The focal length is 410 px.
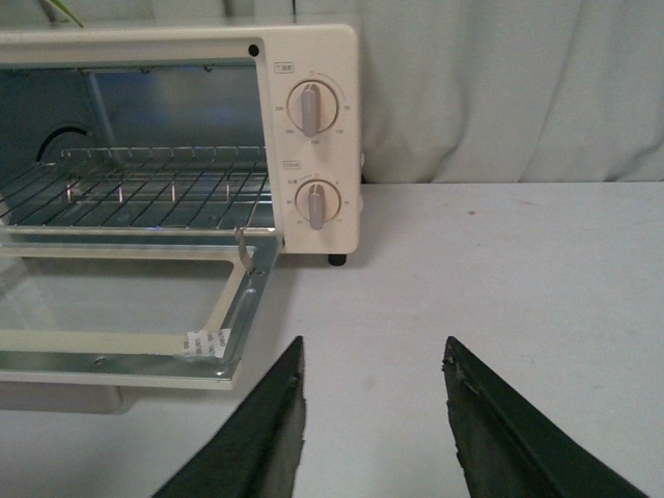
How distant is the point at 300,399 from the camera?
8.7 centimetres

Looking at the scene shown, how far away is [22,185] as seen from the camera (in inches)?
16.03

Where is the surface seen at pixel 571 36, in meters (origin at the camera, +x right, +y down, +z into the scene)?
(0.253, -0.230, 0.434)

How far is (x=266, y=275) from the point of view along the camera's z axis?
1.036 feet

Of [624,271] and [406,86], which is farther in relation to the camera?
[406,86]

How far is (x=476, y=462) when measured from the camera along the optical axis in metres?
0.081

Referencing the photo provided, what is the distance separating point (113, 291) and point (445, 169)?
0.415 metres

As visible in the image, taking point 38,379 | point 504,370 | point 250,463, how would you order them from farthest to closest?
1. point 504,370
2. point 38,379
3. point 250,463

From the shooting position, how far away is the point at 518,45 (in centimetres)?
44.0

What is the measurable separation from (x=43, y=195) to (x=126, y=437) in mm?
304

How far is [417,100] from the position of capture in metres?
0.481

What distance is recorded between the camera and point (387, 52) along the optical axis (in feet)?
1.483

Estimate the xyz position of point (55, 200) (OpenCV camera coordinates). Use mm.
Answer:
(-293, -56, 432)

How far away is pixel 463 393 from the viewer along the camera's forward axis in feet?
0.279

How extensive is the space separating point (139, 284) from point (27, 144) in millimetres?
197

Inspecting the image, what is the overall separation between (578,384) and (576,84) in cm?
35.5

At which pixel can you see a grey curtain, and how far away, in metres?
[519, 93], 0.471 metres

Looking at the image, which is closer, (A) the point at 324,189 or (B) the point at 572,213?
(A) the point at 324,189
